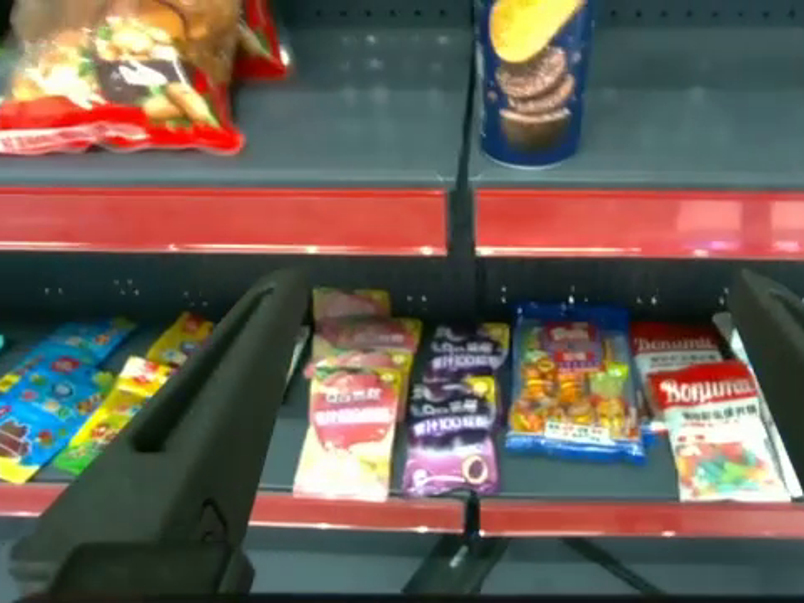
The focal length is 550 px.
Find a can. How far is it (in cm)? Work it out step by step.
Location: (535, 32)
Opposite edges: (479, 83), (585, 83)
Size in the image = 585 - 479 = 106 px
Real size ~ 6.2 cm
Depth = focal length * real size / size in the image = 550 * 6.2 / 106 = 32.2 cm
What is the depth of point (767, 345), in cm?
11.5
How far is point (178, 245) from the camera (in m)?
0.35
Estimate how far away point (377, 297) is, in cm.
79.3
